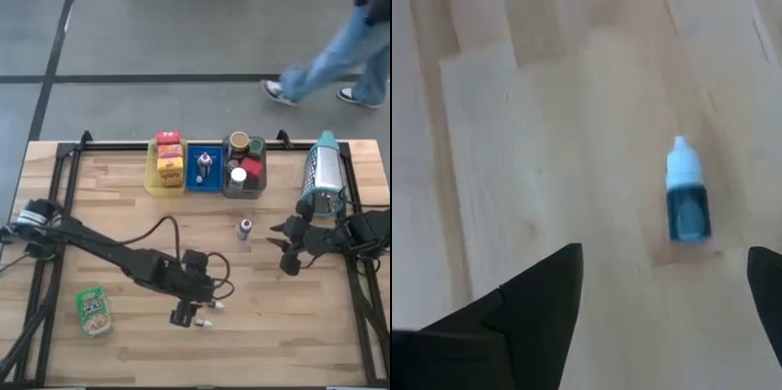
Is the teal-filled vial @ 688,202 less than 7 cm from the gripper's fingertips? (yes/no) yes
